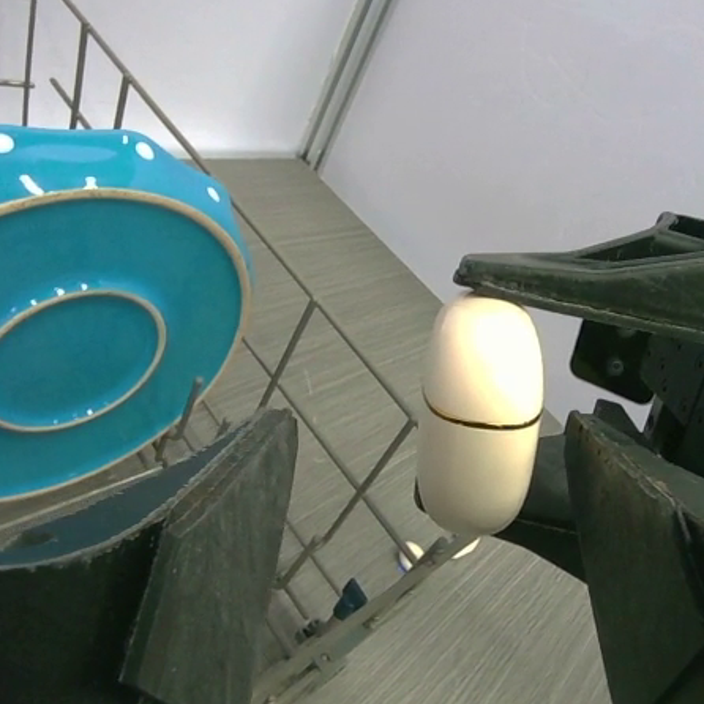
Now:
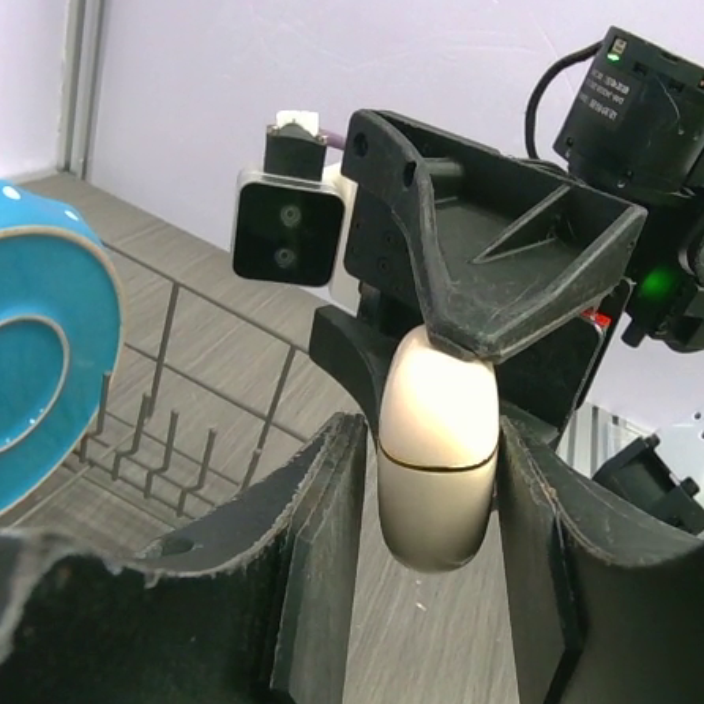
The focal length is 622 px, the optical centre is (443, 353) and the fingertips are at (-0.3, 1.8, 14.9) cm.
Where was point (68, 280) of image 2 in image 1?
[183, 265]
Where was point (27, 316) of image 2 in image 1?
[120, 292]
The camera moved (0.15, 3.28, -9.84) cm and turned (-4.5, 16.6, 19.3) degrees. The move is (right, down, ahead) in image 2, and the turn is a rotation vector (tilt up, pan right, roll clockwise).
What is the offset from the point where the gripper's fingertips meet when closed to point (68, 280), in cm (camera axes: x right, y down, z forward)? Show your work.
Match in image 1: (183, 265)
Lens distortion: small
Corrected for the turn = (183, 265) rotated by (4.5, -16.6, -19.3) degrees = (-95, 338)
Shift in x = -95 - 68 = -163 px
Pixels from centre = -95 - 443 = -538 px
Depth = (focal length * move right - pixels from centre * move ahead) / shift = (622 * 0.15 - (-538) * (-9.84)) / (-163) = (93.3 - 5293.92) / (-163) = -5200.62 / (-163) = 31.9 cm
Right of the camera ~ -19.5 cm
Down from the camera ~ -3.8 cm
Offset = (right, down, depth) - fingertips = (-19.5, -3.8, 31.9) - (-0.3, 1.8, 14.9) = (-19.2, -5.6, 17.0) cm
Is that point where the fingertips would close? no
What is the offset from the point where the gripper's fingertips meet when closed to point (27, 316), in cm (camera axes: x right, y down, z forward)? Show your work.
Match in image 1: (120, 292)
Lens distortion: small
Corrected for the turn = (120, 292) rotated by (4.5, -16.6, -19.3) degrees = (-170, 395)
Shift in x = -170 - 27 = -197 px
Pixels from centre = -170 - 443 = -613 px
Depth = (focal length * move right - pixels from centre * move ahead) / shift = (622 * 0.15 - (-613) * (-9.84)) / (-197) = (93.3 - 6031.92) / (-197) = -5938.62 / (-197) = 30.1 cm
Right of the camera ~ -20.4 cm
Down from the camera ~ -1.8 cm
Offset = (right, down, depth) - fingertips = (-20.4, -1.8, 30.1) - (-0.3, 1.8, 14.9) = (-20.1, -3.6, 15.2) cm
Is that point where the fingertips would close? no
